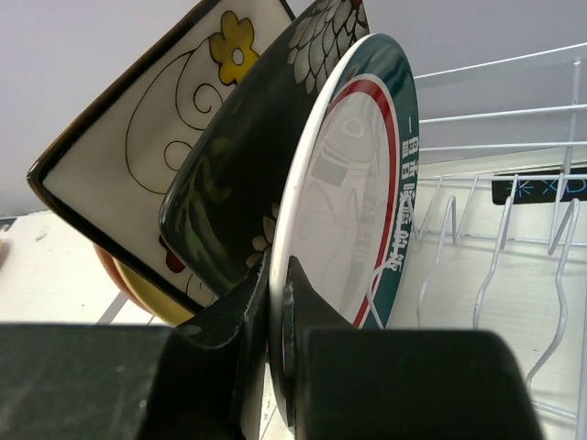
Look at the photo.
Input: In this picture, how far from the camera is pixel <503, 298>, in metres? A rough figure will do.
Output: 0.26
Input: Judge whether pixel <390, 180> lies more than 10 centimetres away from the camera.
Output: Yes.
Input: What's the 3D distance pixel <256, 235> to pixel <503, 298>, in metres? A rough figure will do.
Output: 0.19
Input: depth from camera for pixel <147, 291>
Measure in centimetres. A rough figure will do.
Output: 23
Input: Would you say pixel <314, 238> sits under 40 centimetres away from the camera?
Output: Yes.
